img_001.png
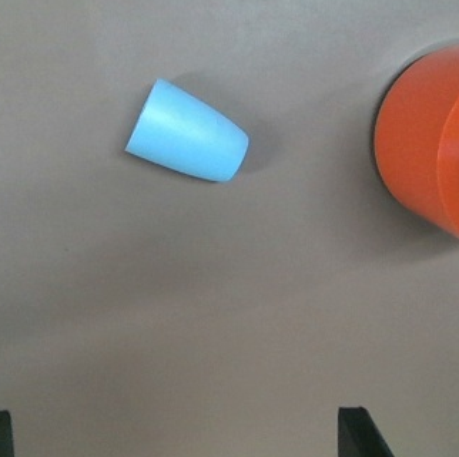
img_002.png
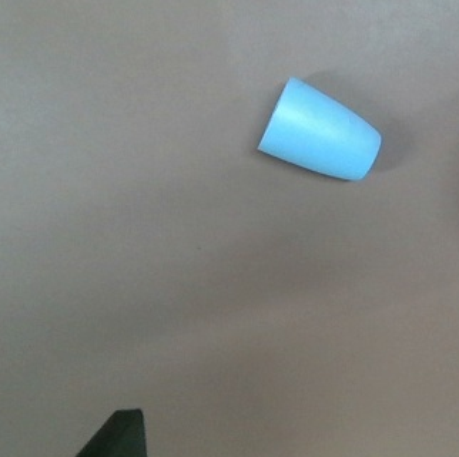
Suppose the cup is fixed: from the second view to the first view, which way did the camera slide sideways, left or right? right
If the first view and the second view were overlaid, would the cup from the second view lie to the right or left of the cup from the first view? right
